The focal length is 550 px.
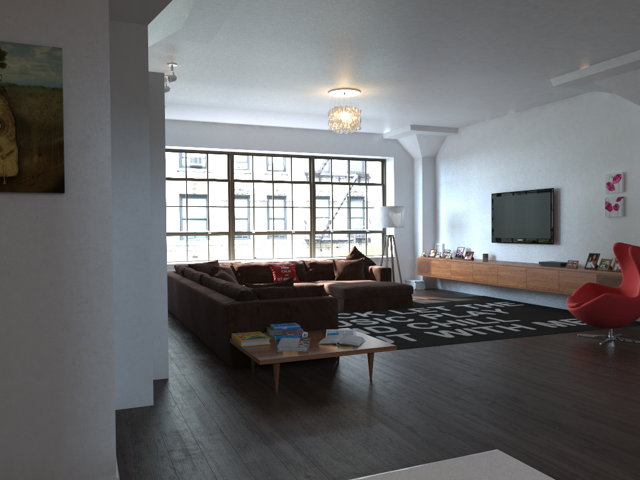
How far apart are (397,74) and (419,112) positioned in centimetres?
225

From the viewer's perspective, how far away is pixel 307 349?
410 centimetres

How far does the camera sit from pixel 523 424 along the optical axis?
3.32 metres

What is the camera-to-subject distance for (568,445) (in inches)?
117

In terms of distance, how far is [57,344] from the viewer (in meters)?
2.34

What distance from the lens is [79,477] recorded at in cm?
238

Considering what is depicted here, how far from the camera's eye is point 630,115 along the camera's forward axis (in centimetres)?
693

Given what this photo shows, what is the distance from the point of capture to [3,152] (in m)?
2.22

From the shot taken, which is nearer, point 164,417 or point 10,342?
point 10,342

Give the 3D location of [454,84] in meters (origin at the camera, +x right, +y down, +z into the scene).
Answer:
(1.71, -1.97, 7.02)

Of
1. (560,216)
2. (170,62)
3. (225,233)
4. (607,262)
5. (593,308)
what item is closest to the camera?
(593,308)

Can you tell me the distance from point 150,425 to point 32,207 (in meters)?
1.64

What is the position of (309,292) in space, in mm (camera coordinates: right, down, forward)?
(-102, 490, 5148)

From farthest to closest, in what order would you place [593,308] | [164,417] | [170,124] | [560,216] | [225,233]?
[225,233], [170,124], [560,216], [593,308], [164,417]

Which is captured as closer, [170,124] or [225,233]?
[170,124]

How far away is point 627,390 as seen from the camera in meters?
3.98

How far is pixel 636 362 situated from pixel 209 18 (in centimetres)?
463

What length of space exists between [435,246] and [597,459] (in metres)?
8.05

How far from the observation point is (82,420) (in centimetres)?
238

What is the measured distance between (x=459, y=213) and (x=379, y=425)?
24.0ft

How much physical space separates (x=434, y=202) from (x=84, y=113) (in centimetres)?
902

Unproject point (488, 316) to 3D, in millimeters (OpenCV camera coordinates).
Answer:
(2213, 1006, 7281)

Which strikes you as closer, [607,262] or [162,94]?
[162,94]
